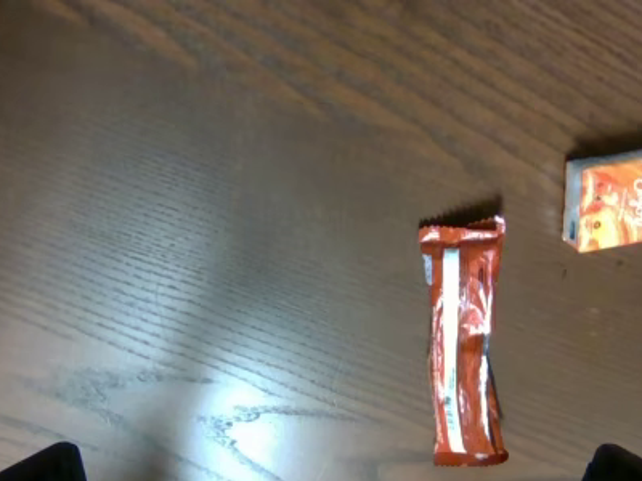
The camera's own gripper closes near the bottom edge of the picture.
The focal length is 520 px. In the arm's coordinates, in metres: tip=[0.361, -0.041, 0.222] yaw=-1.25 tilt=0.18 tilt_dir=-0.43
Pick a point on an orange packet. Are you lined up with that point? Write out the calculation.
Orange packet: at (629, 191)
Spot straight below the gripper: (283, 223)
Error right in the picture ≈ 0.197 m
Error up in the picture ≈ 0.024 m
Picture right, in the arm's axes = (cos(yaw), sin(yaw)) = (cos(-1.25), sin(-1.25)) = (0.315, -0.949)
Picture up, in the arm's axes = (-sin(yaw), cos(yaw)) = (0.949, 0.315)
Move = error right × picture right + error up × picture up = 0.197 × (0.315, -0.949) + 0.024 × (0.949, 0.315) = (0.085, -0.179) m
Goal = tip + move = (0.361, -0.041) + (0.085, -0.179) = (0.446, -0.220) m
Length of the move = √(0.085² + (-0.179)²) = 0.198 m
Lined up (within 0.02 m)? 0.198 ≥ 0.02, so no
